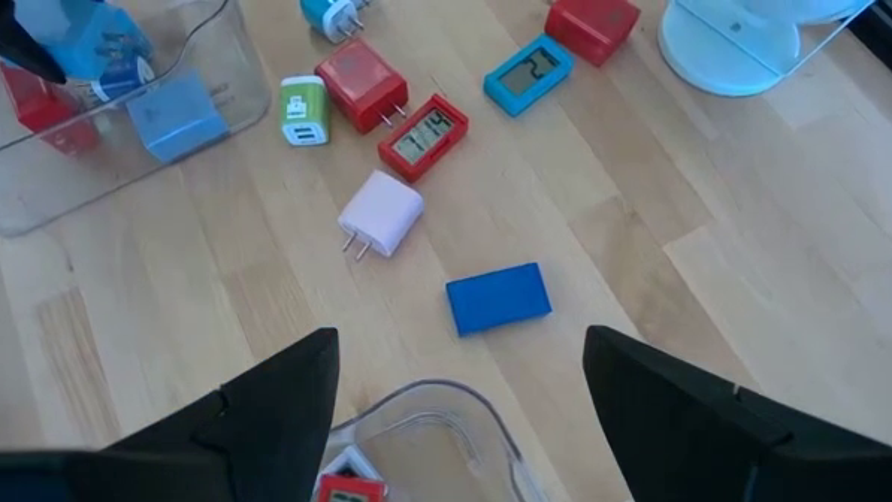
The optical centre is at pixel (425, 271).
Could you estimate how far the red charger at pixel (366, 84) is from the gripper's fingertips in each direction? Please give signed x, y, z in mm, where the axes are x right, y down, z forward.

(-52, -152, 246)

